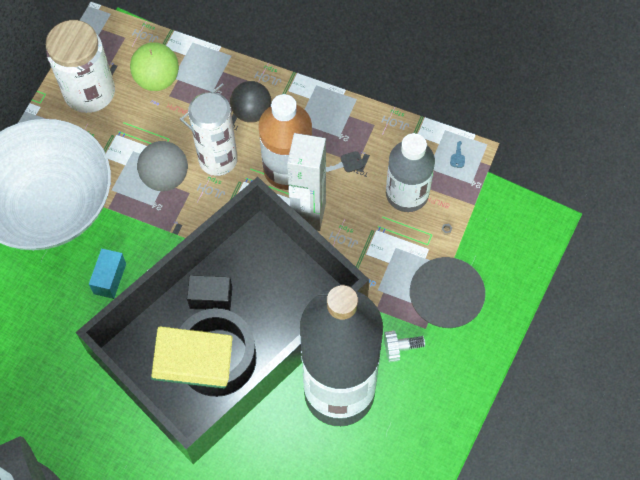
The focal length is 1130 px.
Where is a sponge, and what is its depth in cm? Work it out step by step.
Pixel: (192, 357)
Edge pixels: (154, 353), (229, 361)
Apparent span = sqrt((229 - 154)^2 + (361 - 353)^2) = 75 px
Real span: about 8.9 cm
Depth = focal length * real span / apparent span = 1130 * 8.9 / 75 = 134.1 cm
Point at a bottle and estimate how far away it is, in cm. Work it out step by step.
Pixel: (410, 174)
Edge pixels: (388, 170), (432, 175)
Apparent span = sqrt((432 - 388)^2 + (175 - 170)^2) = 44 px
Real span: about 5.5 cm
Depth = focal length * real span / apparent span = 1130 * 5.5 / 44 = 141.2 cm
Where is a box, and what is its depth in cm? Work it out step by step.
Pixel: (308, 178)
Edge pixels: (289, 182), (325, 182)
Apparent span = 325 - 289 = 36 px
Real span: about 4.6 cm
Depth = focal length * real span / apparent span = 1130 * 4.6 / 36 = 144.4 cm
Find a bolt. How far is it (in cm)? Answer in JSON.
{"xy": [400, 345], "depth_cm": 139.9}
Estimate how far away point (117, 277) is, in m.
1.448
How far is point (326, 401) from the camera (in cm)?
129.6
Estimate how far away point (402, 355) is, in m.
1.421
